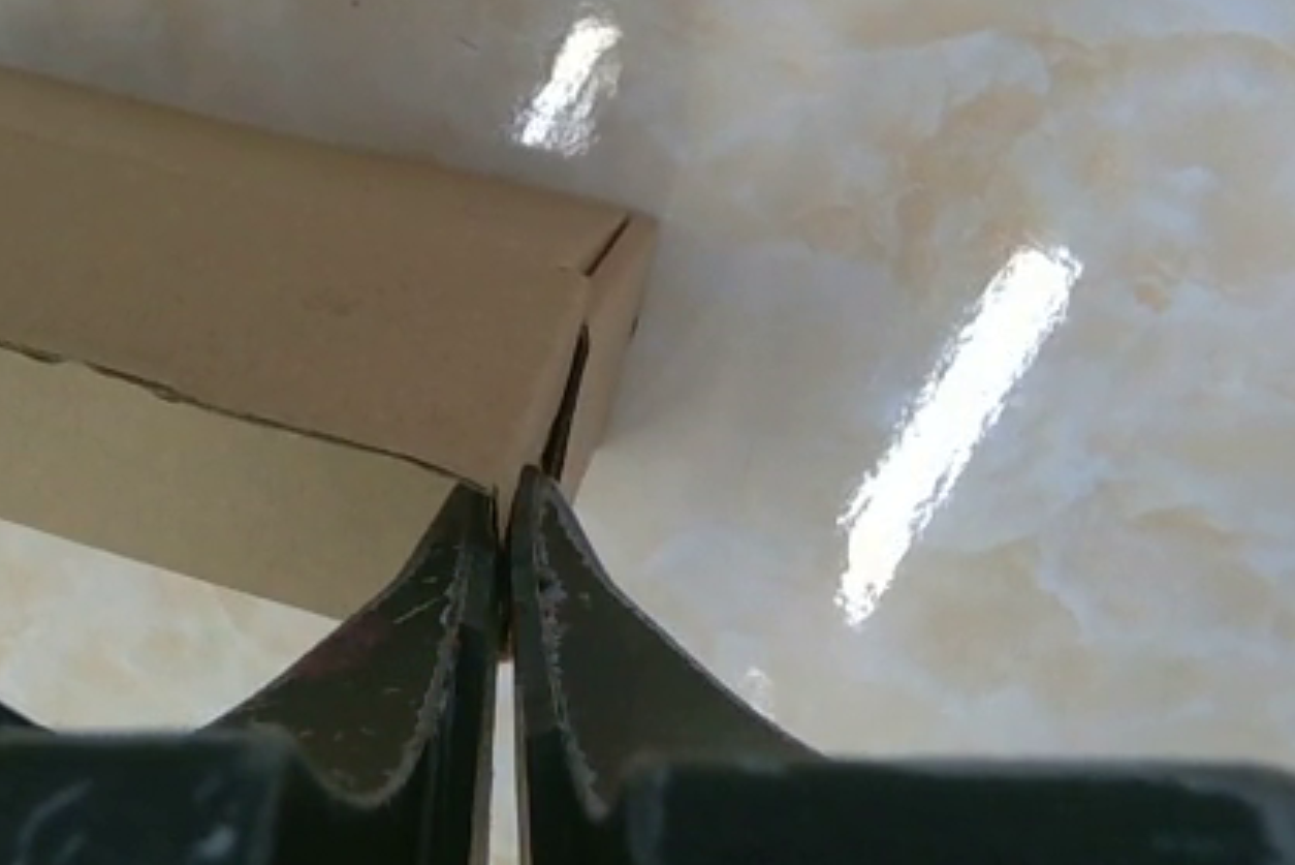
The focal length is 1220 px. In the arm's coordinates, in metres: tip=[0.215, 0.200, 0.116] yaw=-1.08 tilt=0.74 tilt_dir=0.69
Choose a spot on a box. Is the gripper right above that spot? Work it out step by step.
Box: at (218, 351)
Spot straight below the gripper: (590, 380)
Gap right in the image ≈ -0.037 m
Gap up in the image ≈ 0.018 m
Image right, in the arm's axes = (cos(yaw), sin(yaw)) = (cos(-1.08), sin(-1.08)) = (0.471, -0.882)
Image up, in the arm's axes = (-sin(yaw), cos(yaw)) = (0.882, 0.471)
Move = gap right × image right + gap up × image up = -0.037 × (0.471, -0.882) + 0.018 × (0.882, 0.471) = (-0.002, 0.041) m
New position = tip + move = (0.215, 0.200) + (-0.002, 0.041) = (0.213, 0.241) m
Length of the move = √((-0.002)² + 0.041²) = 0.041 m
Lined up (within 0.02 m)? 0.041 ≥ 0.02, so no
